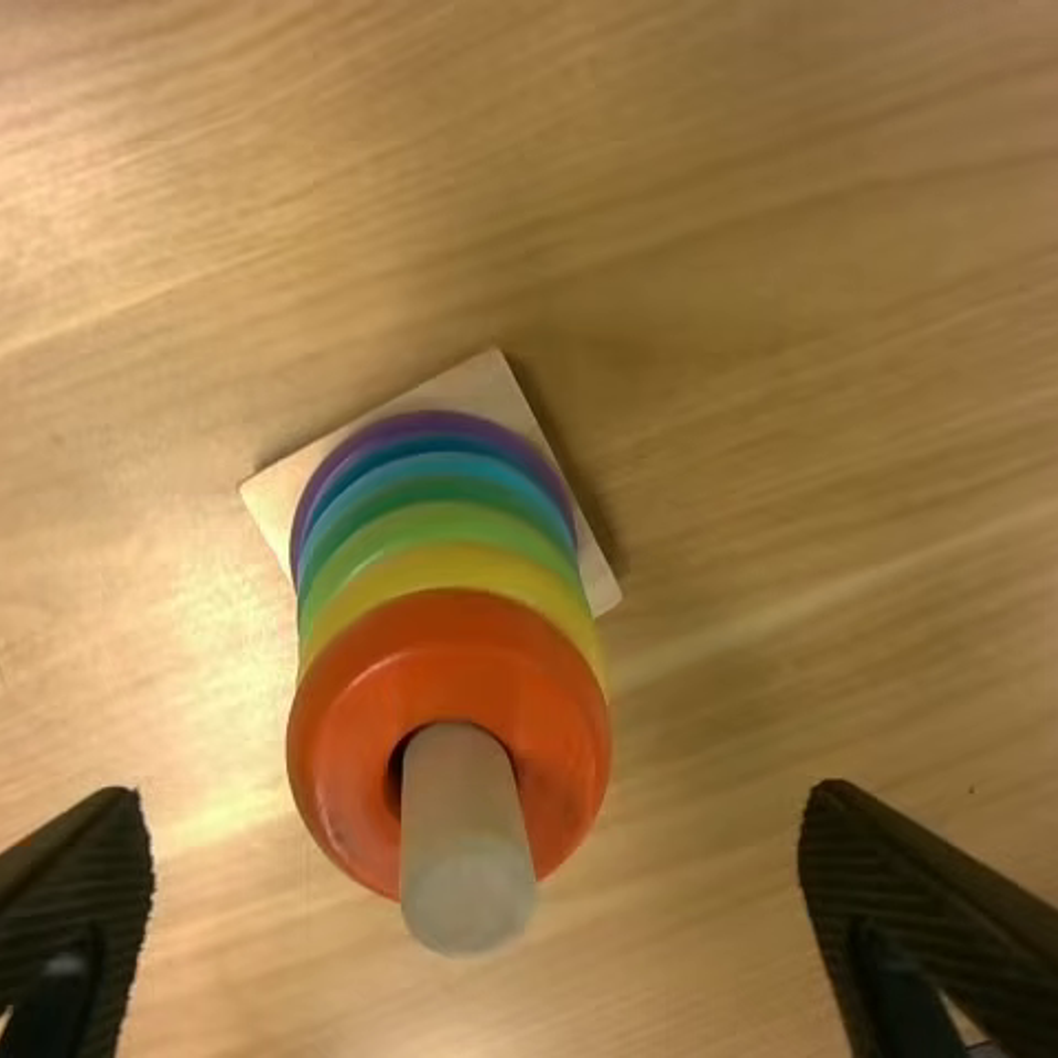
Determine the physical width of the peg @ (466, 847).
About 1.4 centimeters.
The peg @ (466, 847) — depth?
About 8.9 centimeters.
